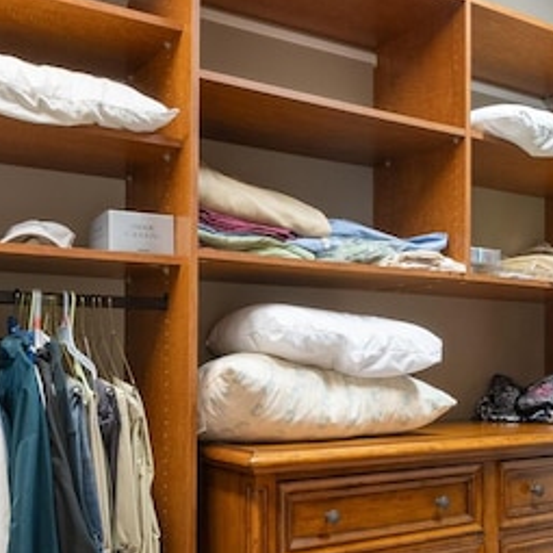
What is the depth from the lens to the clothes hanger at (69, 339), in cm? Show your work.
Opposite edges: (65, 291), (91, 383)
Real span parallel to the image plane ~ 21.2 cm
Span in the image = sqrt((91 - 65)**2 + (383 - 291)**2) = 96 px
Focal length ~ 710 px
Distance from the camera = focal length * real span / span in the image = 710 * 21.2 / 96 = 156.8 cm
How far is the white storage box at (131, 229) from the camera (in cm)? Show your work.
Opposite edges: (90, 228), (175, 235)
Real span parallel to the image plane ~ 18.8 cm
Span in the image = sqrt((175 - 90)**2 + (235 - 228)**2) = 85 px
Distance from the camera = focal length * real span / span in the image = 710 * 18.8 / 85 = 157.0 cm
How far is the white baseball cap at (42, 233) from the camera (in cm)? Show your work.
Opposite edges: (5, 232), (76, 238)
Real span parallel to the image plane ~ 14.7 cm
Span in the image = sqrt((76 - 5)**2 + (238 - 232)**2) = 71 px
Distance from the camera = focal length * real span / span in the image = 710 * 14.7 / 71 = 147.0 cm
